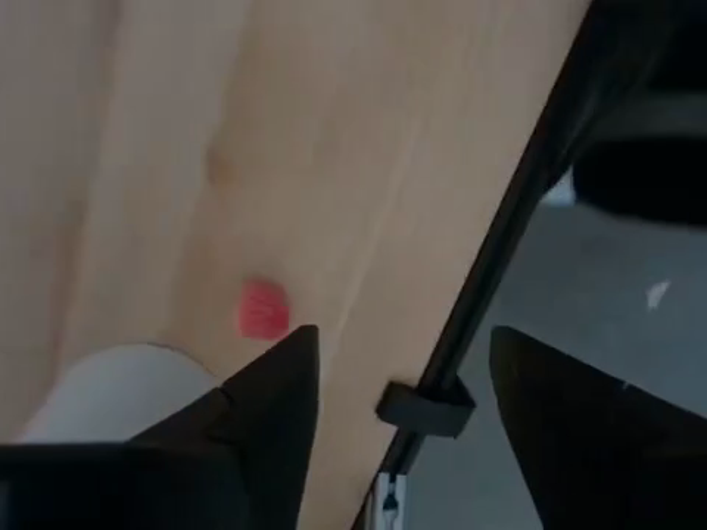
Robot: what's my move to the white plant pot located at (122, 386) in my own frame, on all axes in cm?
Left: 12.1 cm, then down: 7.0 cm, then forward: 9.0 cm.

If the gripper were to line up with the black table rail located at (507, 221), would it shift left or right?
Right.

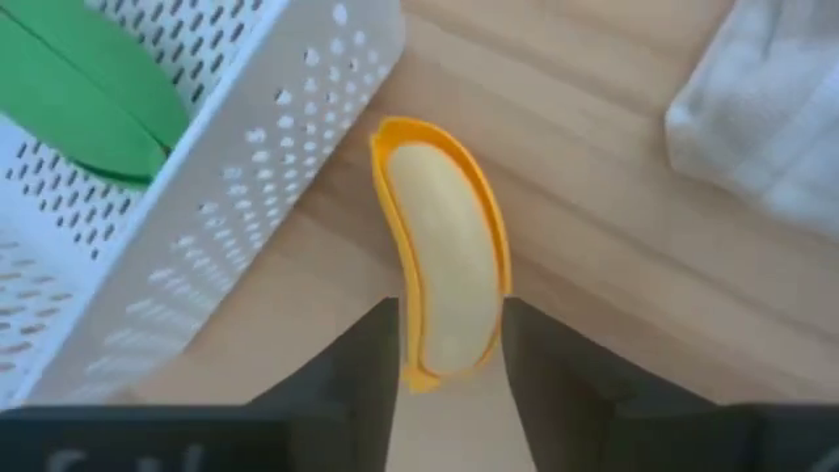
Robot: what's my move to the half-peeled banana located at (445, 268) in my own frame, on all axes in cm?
Left: 0.2 cm, then up: 0.1 cm, then forward: 2.4 cm.

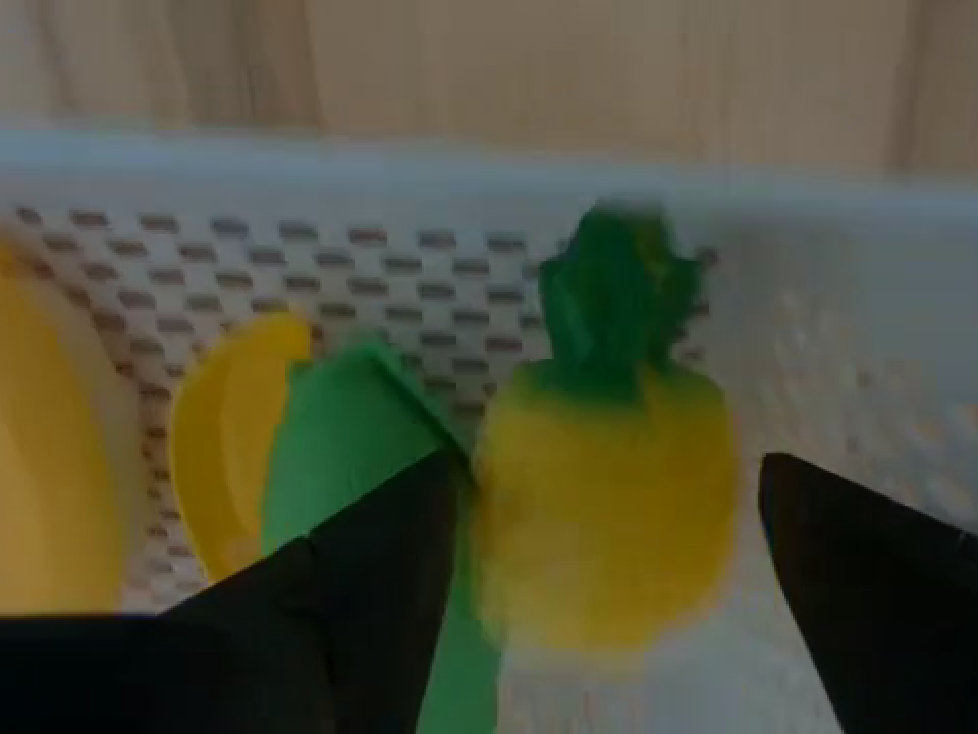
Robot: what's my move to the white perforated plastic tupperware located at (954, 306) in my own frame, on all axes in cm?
Right: 7.9 cm, then up: 2.0 cm, then forward: 4.5 cm.

